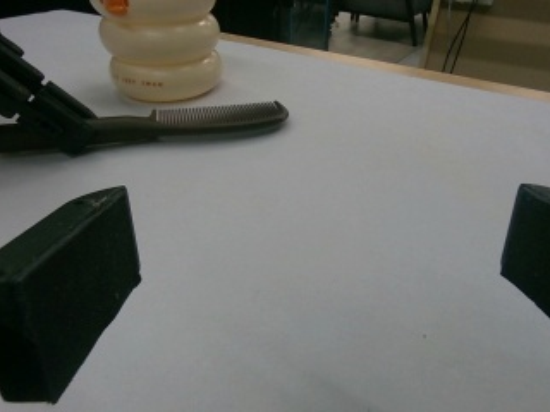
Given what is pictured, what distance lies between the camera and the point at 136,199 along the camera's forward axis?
22.8 centimetres

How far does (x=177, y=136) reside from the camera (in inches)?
11.22

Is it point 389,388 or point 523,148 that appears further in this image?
point 523,148

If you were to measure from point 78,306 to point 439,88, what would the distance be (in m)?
0.395

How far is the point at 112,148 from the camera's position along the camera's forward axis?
0.904ft

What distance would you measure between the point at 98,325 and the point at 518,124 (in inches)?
13.73

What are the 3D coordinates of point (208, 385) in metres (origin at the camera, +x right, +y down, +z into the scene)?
(-0.024, 0.066, 0.138)

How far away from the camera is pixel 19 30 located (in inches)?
21.18

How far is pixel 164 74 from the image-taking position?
321 mm

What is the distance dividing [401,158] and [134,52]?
22.9 cm

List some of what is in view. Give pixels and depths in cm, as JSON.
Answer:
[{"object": "comb", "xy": [213, 114], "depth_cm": 29.3}, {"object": "jar", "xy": [162, 52], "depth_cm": 31.0}]

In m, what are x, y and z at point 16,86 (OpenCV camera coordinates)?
(-0.153, -0.071, 0.227)

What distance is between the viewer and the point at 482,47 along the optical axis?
4.215 ft

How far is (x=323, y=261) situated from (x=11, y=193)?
0.635 feet

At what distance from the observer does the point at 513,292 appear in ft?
0.548

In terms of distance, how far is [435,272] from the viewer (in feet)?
0.585

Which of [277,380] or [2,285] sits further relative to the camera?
[277,380]

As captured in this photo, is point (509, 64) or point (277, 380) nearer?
point (277, 380)
